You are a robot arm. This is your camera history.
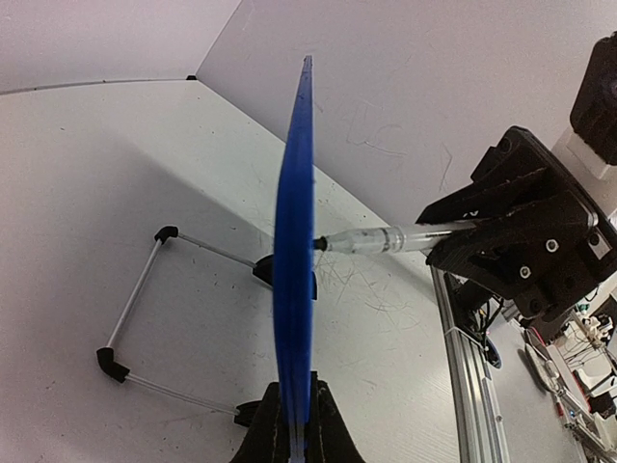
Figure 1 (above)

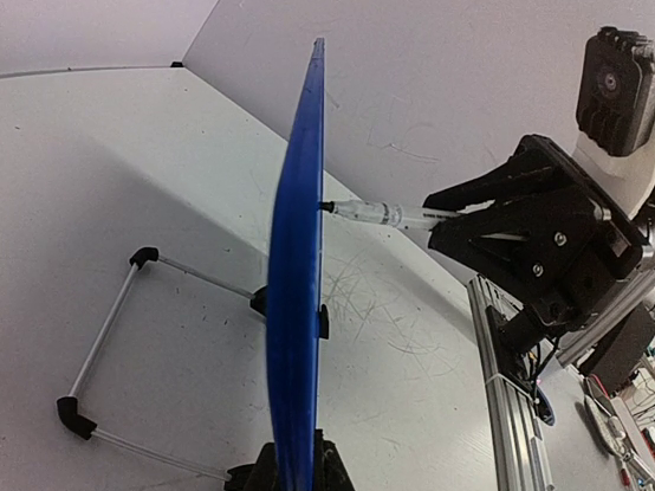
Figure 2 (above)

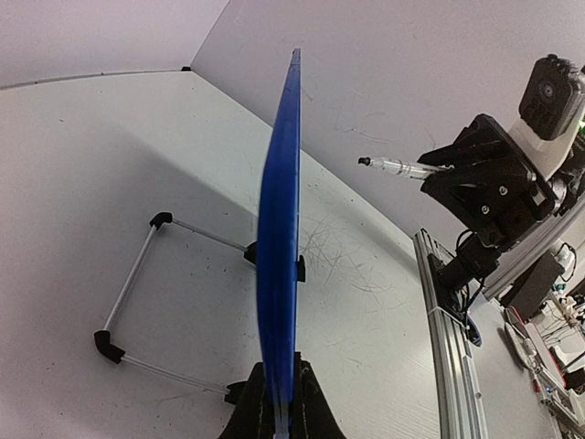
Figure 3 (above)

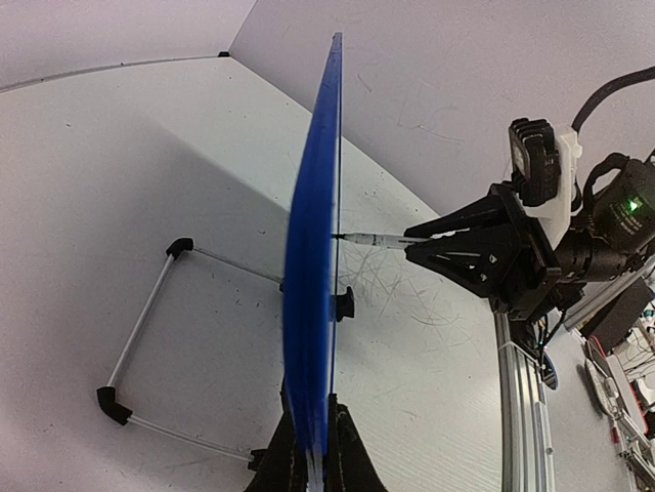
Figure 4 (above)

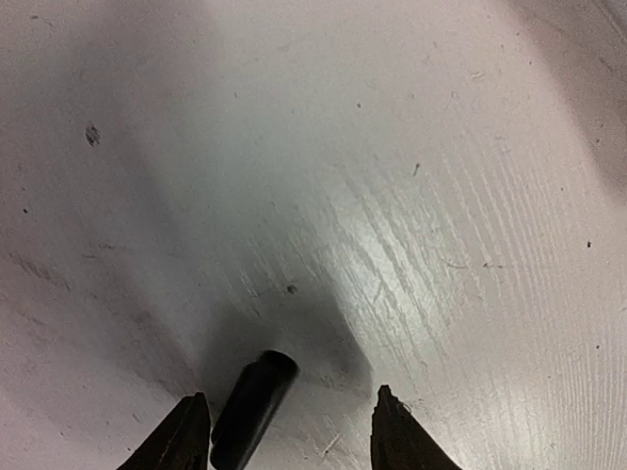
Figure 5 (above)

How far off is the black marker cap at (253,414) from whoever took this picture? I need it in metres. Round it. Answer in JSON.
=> {"estimate_m": 0.09}
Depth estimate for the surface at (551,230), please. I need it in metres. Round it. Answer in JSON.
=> {"estimate_m": 0.10}
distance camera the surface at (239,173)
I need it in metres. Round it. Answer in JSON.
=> {"estimate_m": 0.08}
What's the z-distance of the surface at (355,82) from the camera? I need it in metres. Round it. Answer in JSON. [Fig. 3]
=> {"estimate_m": 0.67}
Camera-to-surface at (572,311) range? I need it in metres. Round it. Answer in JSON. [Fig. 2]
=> {"estimate_m": 0.19}
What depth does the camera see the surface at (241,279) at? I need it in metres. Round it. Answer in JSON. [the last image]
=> {"estimate_m": 0.09}
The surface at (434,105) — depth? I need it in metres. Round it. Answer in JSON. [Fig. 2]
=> {"estimate_m": 0.69}
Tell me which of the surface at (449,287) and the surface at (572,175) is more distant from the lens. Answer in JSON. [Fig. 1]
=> {"estimate": "surface at (449,287)"}
